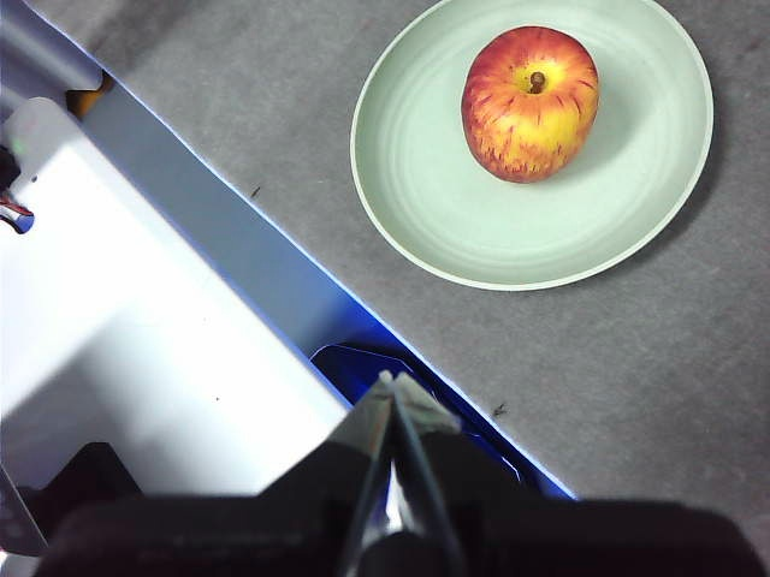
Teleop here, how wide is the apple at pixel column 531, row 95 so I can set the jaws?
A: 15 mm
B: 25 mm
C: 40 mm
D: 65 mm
D
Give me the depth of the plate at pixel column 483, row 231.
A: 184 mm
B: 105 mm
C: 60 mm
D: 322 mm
D
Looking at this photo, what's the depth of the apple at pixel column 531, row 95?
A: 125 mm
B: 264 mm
B
